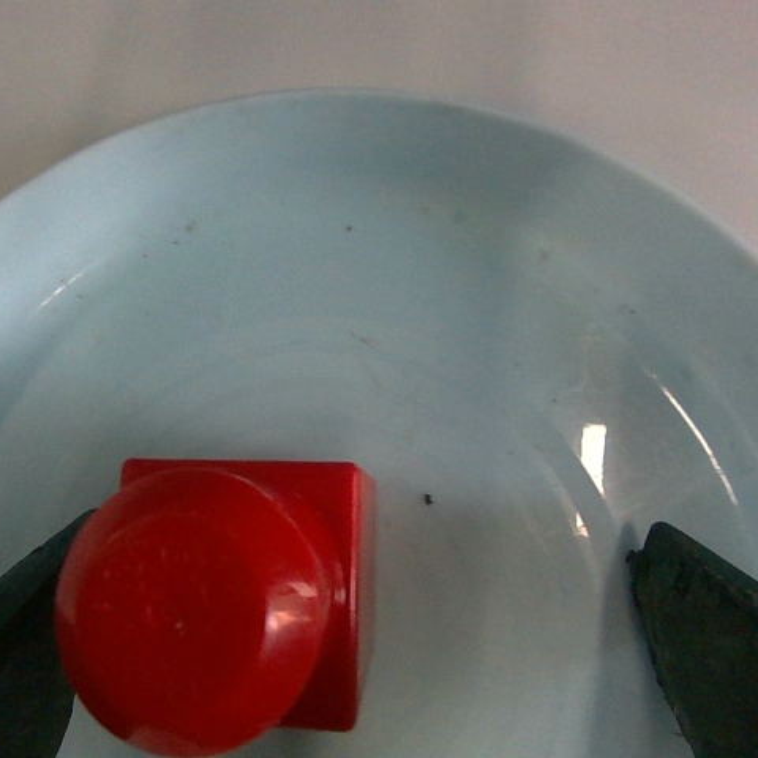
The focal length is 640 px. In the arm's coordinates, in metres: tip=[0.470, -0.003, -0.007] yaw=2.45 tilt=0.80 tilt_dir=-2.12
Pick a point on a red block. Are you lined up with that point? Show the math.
Red block: pixel (232, 592)
Going straight down, the gripper lands at: (368, 535)
Offset right in the image ≈ -0.012 m
Offset up in the image ≈ -0.007 m
Image right, in the arm's axes = (cos(yaw), sin(yaw)) = (cos(2.45), sin(2.45)) = (-0.770, 0.638)
Image up, in the arm's axes = (-sin(yaw), cos(yaw)) = (-0.638, -0.770)
Move = offset right × image right + offset up × image up = -0.012 × (-0.770, 0.638) + (-0.007) × (-0.638, -0.770) = (0.014, -0.002) m
Target = tip + move = (0.470, -0.003) + (0.014, -0.002) = (0.484, -0.005) m
Length of the move = √(0.014² + (-0.002)²) = 0.014 m
Lined up (within 0.02 m)? 0.014 < 0.02, so yes
